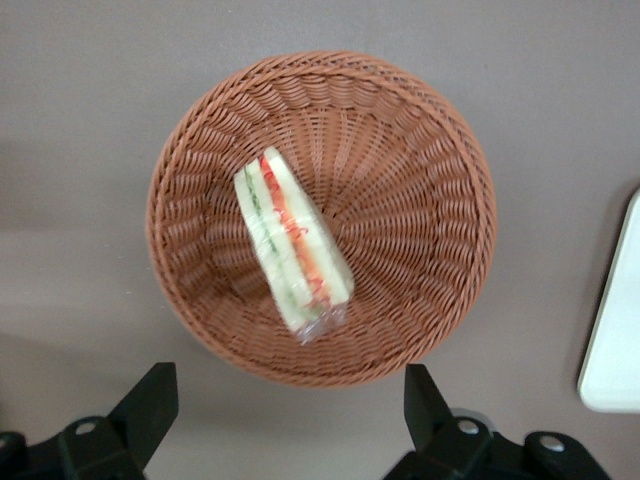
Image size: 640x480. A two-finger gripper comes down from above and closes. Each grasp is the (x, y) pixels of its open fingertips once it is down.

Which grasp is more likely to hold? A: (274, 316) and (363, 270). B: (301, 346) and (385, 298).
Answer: A

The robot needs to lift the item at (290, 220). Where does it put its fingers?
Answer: [[263, 291], [345, 245]]

